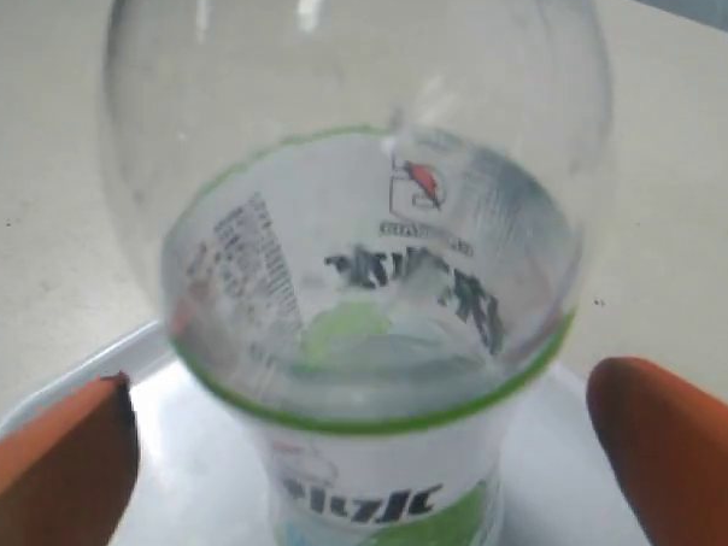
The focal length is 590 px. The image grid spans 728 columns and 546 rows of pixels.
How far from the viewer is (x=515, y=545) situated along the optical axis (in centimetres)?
9.1

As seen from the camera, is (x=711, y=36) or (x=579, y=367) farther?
(x=711, y=36)

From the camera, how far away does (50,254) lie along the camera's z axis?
0.310 meters

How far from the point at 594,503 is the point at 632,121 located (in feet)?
1.142

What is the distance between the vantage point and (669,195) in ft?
1.057

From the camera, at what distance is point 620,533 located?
2.52 inches

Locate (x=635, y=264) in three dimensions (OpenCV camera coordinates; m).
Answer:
(0.133, -0.004, 0.293)

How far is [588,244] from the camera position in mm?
299

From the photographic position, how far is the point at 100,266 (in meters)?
0.303

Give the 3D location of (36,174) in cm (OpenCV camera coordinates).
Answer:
(-19.3, -5.8, 35.3)

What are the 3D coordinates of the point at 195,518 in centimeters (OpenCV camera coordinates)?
(-1.9, 2.8, 7.1)

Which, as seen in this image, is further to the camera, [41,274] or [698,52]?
[698,52]

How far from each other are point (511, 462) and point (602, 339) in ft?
0.642

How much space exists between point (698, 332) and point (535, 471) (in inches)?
8.92

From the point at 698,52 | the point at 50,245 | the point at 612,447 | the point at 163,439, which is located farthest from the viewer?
the point at 698,52

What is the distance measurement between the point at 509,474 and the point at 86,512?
6.3 centimetres

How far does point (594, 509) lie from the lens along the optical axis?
0.069 metres

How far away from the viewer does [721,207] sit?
31.5 cm

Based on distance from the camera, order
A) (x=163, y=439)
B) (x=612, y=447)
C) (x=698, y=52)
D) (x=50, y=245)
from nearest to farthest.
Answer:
(x=612, y=447) → (x=163, y=439) → (x=50, y=245) → (x=698, y=52)

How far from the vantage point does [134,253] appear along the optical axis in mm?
304

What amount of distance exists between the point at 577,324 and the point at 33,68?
41.0 cm

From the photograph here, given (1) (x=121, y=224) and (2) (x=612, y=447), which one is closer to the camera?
(2) (x=612, y=447)

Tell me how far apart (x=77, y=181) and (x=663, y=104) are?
36.1cm
